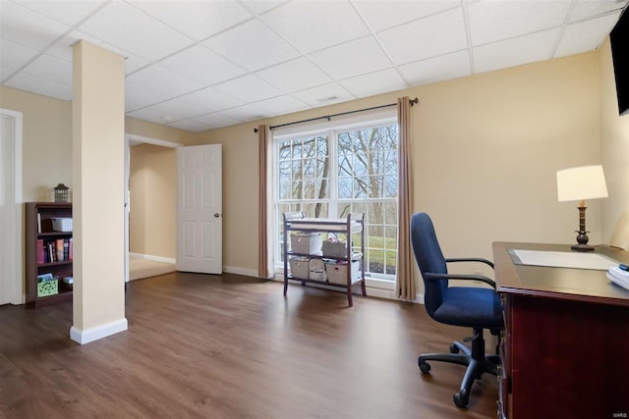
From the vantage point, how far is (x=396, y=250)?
349cm

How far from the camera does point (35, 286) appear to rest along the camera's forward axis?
3195 mm

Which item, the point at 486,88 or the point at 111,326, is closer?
the point at 111,326

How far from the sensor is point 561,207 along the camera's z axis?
2.70m

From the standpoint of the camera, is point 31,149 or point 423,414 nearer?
point 423,414

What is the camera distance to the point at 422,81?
126 inches

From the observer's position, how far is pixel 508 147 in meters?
2.90

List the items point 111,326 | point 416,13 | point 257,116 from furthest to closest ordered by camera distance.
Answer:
point 257,116, point 111,326, point 416,13

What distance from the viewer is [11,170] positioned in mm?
3281

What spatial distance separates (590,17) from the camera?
6.89 feet

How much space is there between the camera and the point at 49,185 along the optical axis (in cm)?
356

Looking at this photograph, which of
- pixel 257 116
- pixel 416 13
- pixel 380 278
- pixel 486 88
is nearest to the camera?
pixel 416 13

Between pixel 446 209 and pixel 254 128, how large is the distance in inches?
122

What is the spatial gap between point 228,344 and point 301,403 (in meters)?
0.94

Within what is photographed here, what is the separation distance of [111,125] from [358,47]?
7.28 feet

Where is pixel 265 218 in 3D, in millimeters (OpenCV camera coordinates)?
(-734, 133, 4422)

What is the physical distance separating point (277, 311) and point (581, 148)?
325cm

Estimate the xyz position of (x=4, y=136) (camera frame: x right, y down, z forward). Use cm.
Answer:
(-347, -81, 328)

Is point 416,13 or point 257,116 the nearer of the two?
point 416,13

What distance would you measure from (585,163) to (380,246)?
215 cm

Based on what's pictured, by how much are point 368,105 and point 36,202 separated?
13.0 feet

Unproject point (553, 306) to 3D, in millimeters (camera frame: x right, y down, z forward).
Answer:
(802, 326, 982)

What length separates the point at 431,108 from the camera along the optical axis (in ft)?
10.7
